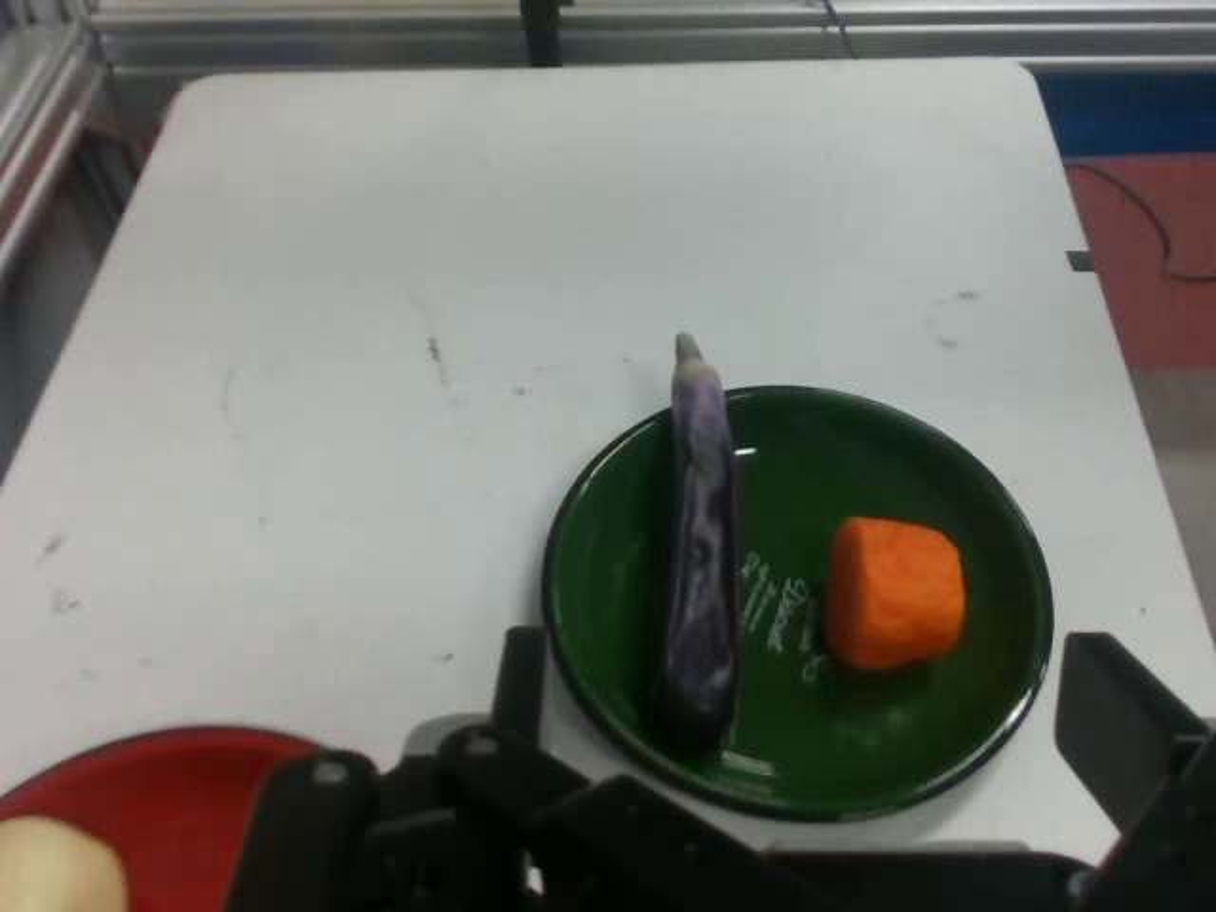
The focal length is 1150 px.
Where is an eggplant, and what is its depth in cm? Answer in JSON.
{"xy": [696, 544], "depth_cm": 51.0}
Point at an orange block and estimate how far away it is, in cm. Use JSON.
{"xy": [897, 591], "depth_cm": 47.4}
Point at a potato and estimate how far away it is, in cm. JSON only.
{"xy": [54, 869], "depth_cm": 41.4}
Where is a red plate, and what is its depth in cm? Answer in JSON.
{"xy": [183, 789], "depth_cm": 46.9}
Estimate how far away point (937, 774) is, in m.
0.451
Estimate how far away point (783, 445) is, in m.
0.581
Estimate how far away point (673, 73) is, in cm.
82.1
